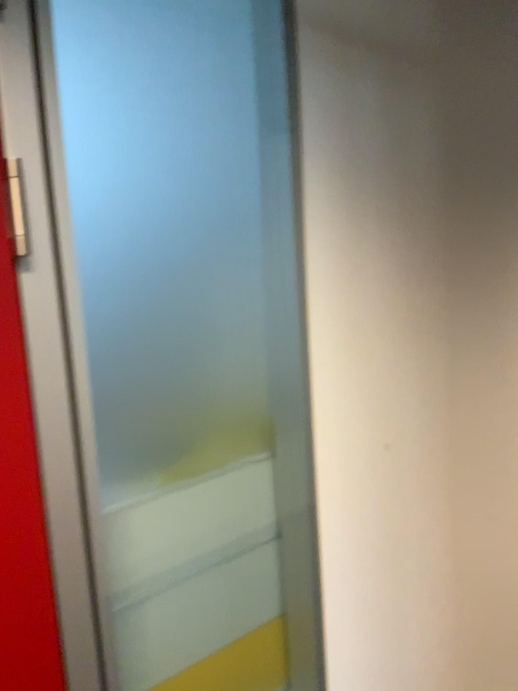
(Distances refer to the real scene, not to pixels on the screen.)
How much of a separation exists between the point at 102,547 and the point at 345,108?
91 cm

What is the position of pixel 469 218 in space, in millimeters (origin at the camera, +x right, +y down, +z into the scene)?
(547, -308, 1504)

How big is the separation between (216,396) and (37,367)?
392 millimetres

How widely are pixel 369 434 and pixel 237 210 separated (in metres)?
0.54

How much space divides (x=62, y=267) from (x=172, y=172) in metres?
0.32

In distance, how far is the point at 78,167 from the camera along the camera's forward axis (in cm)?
90

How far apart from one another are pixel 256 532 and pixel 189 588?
0.17 meters

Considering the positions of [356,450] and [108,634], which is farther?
[356,450]

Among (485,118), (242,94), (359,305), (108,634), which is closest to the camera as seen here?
(108,634)

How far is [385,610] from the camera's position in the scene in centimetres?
132

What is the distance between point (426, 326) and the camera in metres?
1.37

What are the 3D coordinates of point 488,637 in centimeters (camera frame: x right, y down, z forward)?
(69, 89, 173)

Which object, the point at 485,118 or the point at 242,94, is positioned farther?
the point at 485,118

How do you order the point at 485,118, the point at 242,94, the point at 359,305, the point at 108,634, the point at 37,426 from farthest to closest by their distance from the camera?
1. the point at 485,118
2. the point at 359,305
3. the point at 242,94
4. the point at 108,634
5. the point at 37,426

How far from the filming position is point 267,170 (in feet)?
3.62

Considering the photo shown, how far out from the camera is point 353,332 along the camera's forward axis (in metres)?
1.18

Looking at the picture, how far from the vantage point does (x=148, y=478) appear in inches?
40.7

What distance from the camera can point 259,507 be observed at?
117 centimetres

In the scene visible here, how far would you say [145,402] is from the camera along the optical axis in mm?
1000

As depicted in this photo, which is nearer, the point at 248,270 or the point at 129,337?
the point at 129,337

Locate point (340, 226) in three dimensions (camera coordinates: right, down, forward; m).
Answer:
(0.16, -0.22, 1.14)

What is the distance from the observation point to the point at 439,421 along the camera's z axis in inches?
56.2

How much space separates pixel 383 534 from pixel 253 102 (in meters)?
0.95
